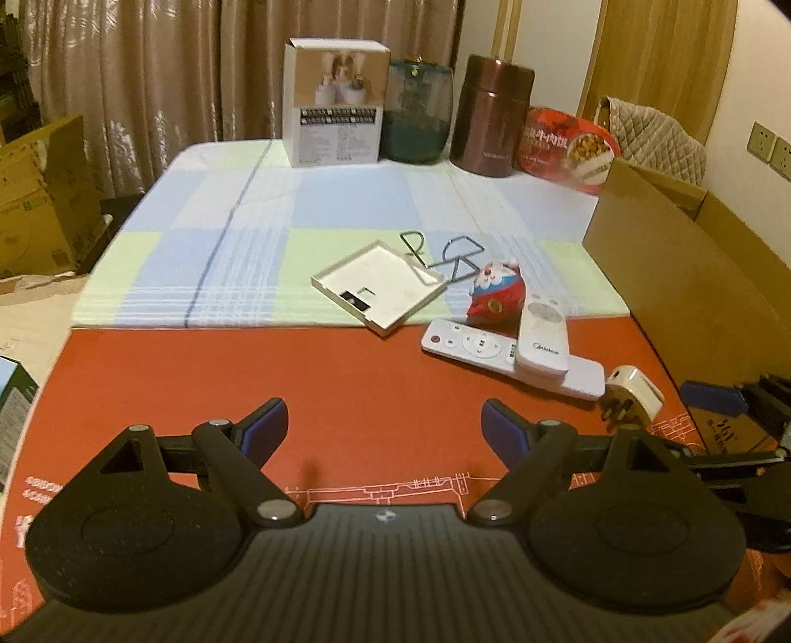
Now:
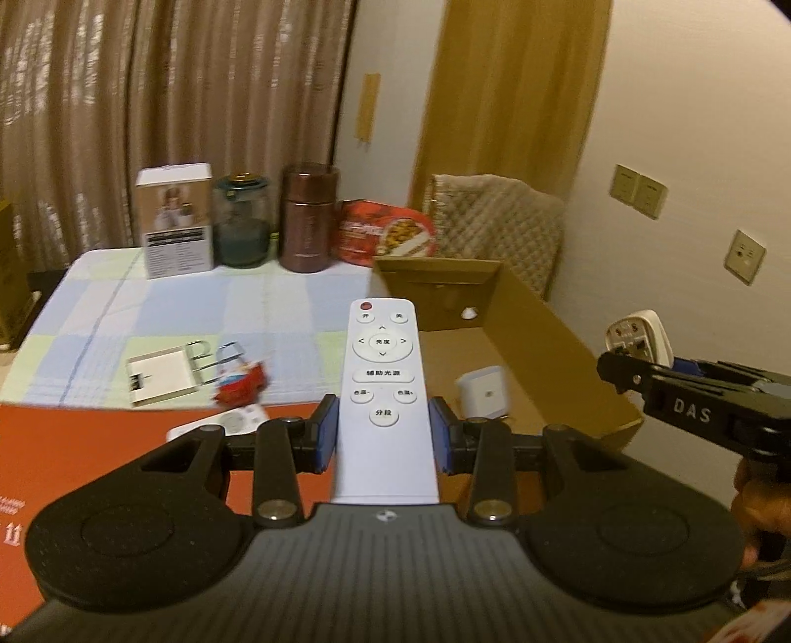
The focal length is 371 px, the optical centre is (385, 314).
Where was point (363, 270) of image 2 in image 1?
[547, 184]
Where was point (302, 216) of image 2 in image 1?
[492, 111]
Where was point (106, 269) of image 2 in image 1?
[227, 160]
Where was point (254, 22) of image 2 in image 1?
out of view
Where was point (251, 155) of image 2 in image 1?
hidden
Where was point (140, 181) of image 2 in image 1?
[295, 45]
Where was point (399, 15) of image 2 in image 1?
out of view
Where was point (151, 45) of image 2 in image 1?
out of view
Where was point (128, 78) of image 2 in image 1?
out of view
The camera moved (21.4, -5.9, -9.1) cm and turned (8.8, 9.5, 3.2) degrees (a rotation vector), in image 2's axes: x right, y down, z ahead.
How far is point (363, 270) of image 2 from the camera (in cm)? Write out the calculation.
Same point in image 1: (547, 184)
Lens distortion: too large to triangulate
Depth by eye ~ 73.3 cm
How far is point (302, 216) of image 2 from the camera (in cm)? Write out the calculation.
Same point in image 1: (492, 111)
Lens distortion: too large to triangulate
Depth by eye ~ 63.5 cm
